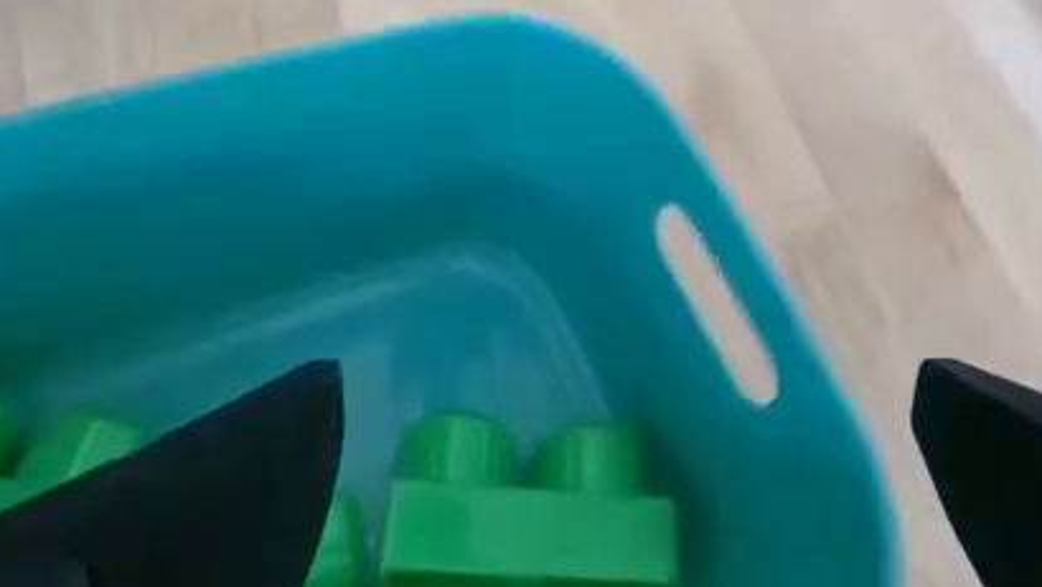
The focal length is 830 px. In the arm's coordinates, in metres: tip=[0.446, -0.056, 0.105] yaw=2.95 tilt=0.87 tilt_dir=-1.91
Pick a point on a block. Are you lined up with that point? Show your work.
Block: at (555, 542)
Spot straight below the gripper: (540, 511)
Gap right in the picture ~ 0.003 m
Gap up in the picture ~ -0.006 m
Picture right, in the arm's axes = (cos(yaw), sin(yaw)) = (cos(2.95), sin(2.95)) = (-0.982, 0.190)
Picture up, in the arm's axes = (-sin(yaw), cos(yaw)) = (-0.190, -0.982)
Move = gap right * picture right + gap up * picture up = 0.003 * (-0.982, 0.190) + (-0.006) * (-0.190, -0.982) = (-0.002, 0.006) m
New position = tip + move = (0.446, -0.056) + (-0.002, 0.006) = (0.444, -0.050) m
Length of the move = sqrt((-0.002)**2 + 0.006**2) = 0.006 m
Lined up (within 0.02 m)? 0.006 < 0.02, so yes
